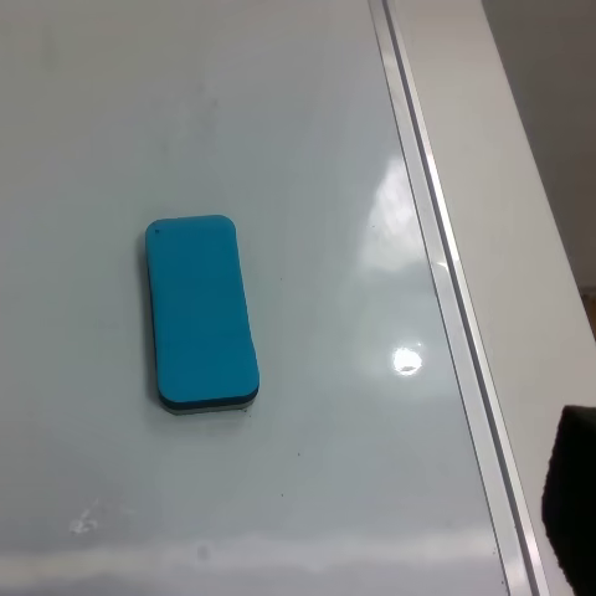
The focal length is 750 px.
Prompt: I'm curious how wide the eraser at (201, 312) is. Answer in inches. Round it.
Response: Roughly 2 in.

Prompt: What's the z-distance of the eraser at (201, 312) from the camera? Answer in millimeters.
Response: It's about 429 mm away.

